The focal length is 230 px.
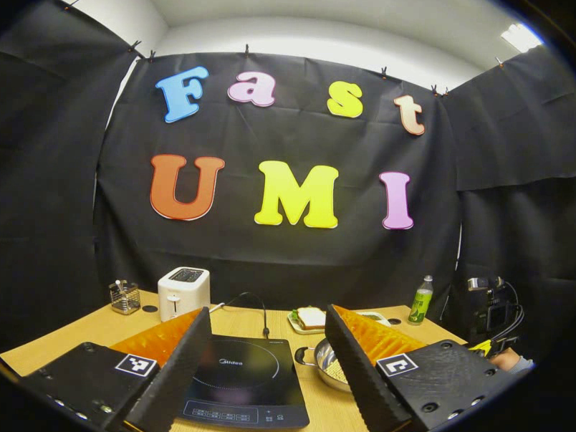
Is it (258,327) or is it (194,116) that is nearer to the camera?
(258,327)

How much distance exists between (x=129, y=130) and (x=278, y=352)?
110.4 centimetres

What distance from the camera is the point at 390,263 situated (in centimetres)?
92.9

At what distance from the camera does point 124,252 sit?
0.760m

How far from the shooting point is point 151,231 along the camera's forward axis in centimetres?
79.5

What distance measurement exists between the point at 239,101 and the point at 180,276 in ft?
2.833

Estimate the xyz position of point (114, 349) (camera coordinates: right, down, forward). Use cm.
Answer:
(-7.6, 7.0, 6.2)

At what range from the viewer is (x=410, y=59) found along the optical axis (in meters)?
1.251

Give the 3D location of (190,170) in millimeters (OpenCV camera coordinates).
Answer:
(-392, -206, 846)

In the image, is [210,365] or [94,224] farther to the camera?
[94,224]

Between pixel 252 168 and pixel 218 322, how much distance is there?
0.663 meters

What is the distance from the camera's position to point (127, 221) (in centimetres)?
76.7

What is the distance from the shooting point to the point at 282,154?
36.33 inches

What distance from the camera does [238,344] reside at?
1.470ft

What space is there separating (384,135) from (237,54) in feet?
3.060

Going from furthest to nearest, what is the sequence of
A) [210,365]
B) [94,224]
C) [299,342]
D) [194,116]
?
[194,116] → [94,224] → [299,342] → [210,365]

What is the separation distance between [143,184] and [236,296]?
0.642 meters

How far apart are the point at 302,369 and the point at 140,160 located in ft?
3.297

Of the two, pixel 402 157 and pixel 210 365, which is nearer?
pixel 210 365

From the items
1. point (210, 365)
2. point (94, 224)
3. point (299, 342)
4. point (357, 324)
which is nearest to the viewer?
point (357, 324)

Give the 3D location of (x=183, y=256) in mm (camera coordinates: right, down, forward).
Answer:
(-410, 182, 821)

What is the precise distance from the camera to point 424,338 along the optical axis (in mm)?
518

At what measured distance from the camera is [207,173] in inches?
33.74
